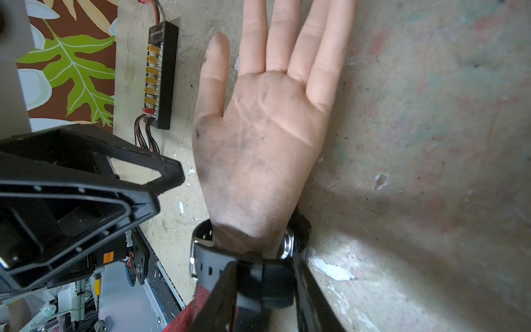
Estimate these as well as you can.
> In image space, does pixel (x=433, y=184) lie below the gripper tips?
no
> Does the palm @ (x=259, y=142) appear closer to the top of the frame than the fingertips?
yes
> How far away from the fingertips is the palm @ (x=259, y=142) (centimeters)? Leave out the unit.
6.5
